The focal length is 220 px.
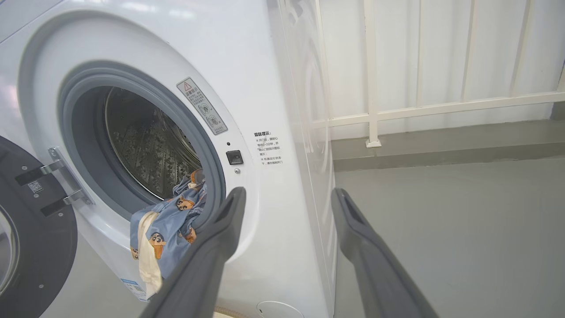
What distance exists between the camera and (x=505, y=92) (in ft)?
3.007

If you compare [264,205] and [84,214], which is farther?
[84,214]

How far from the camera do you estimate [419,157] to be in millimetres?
1011

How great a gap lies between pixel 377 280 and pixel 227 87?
0.822 ft

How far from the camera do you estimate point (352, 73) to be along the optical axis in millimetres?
1051

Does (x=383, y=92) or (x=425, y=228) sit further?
(x=383, y=92)

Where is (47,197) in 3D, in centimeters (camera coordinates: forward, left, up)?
(41.1, 46.9, -4.1)

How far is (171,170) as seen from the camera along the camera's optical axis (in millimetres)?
679

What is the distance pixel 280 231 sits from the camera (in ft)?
1.148

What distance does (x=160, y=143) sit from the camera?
0.724 meters

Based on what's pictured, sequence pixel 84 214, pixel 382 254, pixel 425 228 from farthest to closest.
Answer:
pixel 425 228 → pixel 84 214 → pixel 382 254

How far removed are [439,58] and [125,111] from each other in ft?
4.008

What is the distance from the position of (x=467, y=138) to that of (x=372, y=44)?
2.089 feet

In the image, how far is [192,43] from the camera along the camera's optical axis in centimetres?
23.6

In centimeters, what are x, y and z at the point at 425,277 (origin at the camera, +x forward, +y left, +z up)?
(56.0, -37.8, -26.6)

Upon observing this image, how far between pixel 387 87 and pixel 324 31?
404 mm

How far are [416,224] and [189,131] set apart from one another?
0.762 metres

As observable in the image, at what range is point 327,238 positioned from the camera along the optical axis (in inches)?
18.98

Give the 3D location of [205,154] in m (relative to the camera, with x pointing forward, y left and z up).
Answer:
(0.327, 0.118, 0.034)

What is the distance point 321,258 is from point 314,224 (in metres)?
0.075

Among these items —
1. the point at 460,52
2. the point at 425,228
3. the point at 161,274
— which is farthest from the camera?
the point at 460,52

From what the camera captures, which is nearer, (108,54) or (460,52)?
(108,54)

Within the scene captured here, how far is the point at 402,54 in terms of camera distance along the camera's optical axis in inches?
37.94
